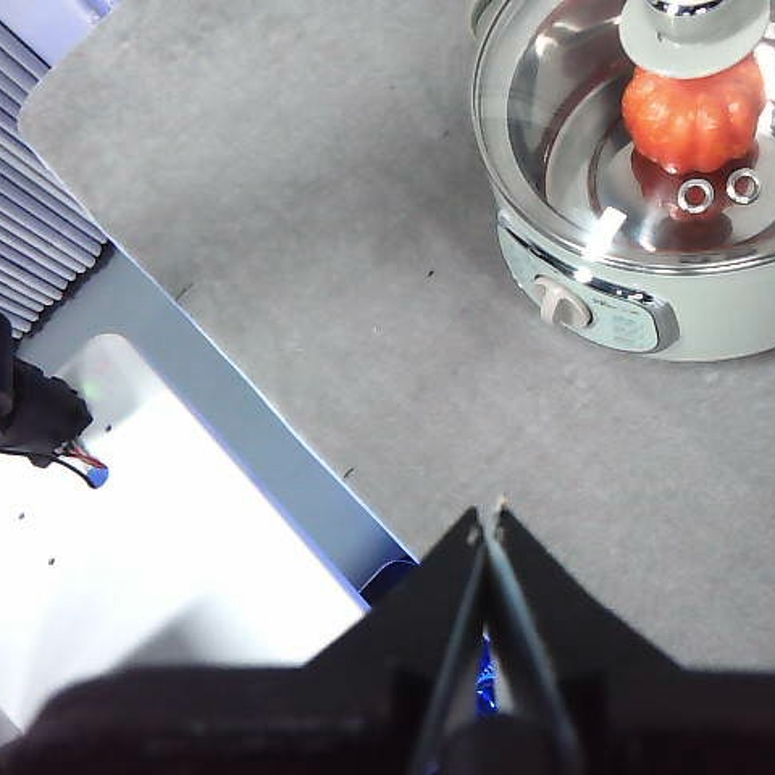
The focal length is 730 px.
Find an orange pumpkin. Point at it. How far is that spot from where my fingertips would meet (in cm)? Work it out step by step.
Where the fingertips would meet: pixel (486, 525), depth ≈ 13.4 cm
Orange pumpkin: pixel (691, 125), depth ≈ 39.2 cm
Forward = object depth - fingertip depth = 39.2 - 13.4 = 25.8 cm
Right of the fingertips ≈ 11.0 cm
Down from the fingertips ≈ -16.5 cm
Straight-line distance = √(forward² + right² + down²) = √(25.8² + 11.0² + (-16.5)²) = 32.5 cm
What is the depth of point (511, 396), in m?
0.491
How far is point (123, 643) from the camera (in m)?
0.494
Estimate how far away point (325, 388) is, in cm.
52.7
